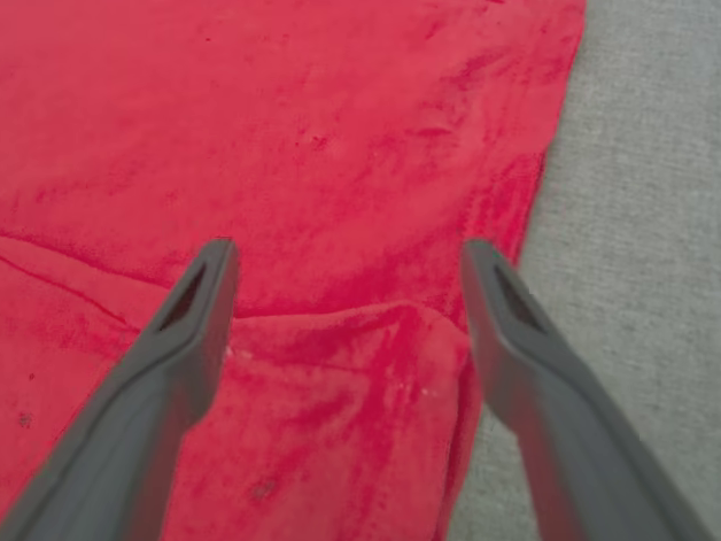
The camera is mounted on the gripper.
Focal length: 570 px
> I'd like the distance from the camera to the spot at column 380, row 307.
a) 4.3 in b) 6.4 in c) 9.7 in d) 2.8 in
b) 6.4 in
> Please verify whether the lens is less than 3 in from the spot at column 168, row 236.
a) No b) Yes
a) No
> How far from the camera would you say the spot at column 9, row 209 is?
a) 7.6 in b) 4.0 in
a) 7.6 in
> Checking: how far is the spot at column 269, row 337 from my camera right now?
a) 1.8 in b) 6.4 in c) 3.4 in
b) 6.4 in
> What's the z-distance of the spot at column 284, row 84 from the camera?
a) 15.1 in b) 8.1 in
b) 8.1 in
> If you measured from the camera, would the spot at column 235, row 99 or the spot at column 246, row 350 be closer?
a) the spot at column 235, row 99 b) the spot at column 246, row 350
b) the spot at column 246, row 350
> how far is the spot at column 168, row 236 from the spot at column 380, row 307 in real life
a) 4.7 in b) 1.8 in c) 2.9 in
c) 2.9 in
> Based on this photo, what's the distance between the spot at column 246, row 350 and the spot at column 284, row 84?
a) 7.5 in b) 4.0 in
b) 4.0 in
